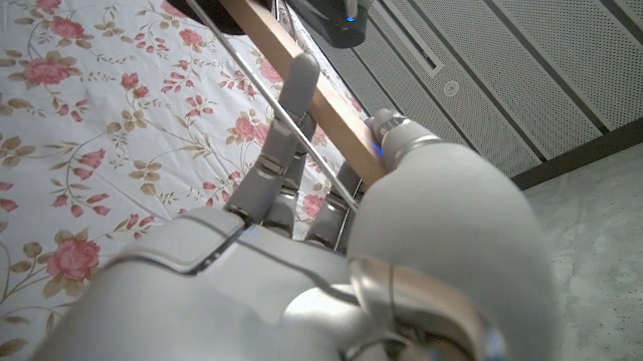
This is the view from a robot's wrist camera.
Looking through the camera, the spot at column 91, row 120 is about 41.6 cm away.
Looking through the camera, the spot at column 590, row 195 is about 76.7 cm away.
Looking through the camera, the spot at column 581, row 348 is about 42.0 cm away.
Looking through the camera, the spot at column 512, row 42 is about 95.2 cm away.
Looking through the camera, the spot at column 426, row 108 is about 130.8 cm away.
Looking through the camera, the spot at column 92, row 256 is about 35.0 cm away.
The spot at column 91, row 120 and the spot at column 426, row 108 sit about 139.4 cm from each other.
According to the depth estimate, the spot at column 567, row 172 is 98.7 cm from the camera.
